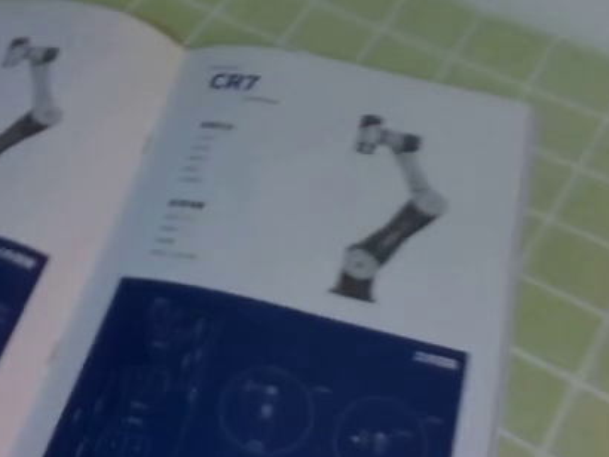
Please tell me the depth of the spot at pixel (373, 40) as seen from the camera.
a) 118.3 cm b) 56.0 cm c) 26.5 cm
b)

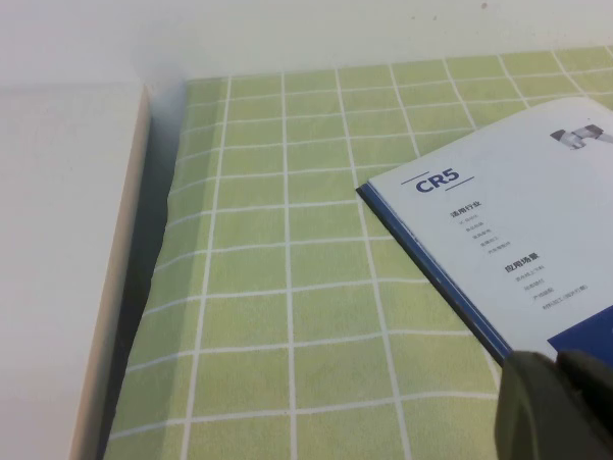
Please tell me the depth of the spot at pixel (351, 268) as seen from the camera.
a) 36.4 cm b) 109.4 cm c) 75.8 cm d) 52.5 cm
a)

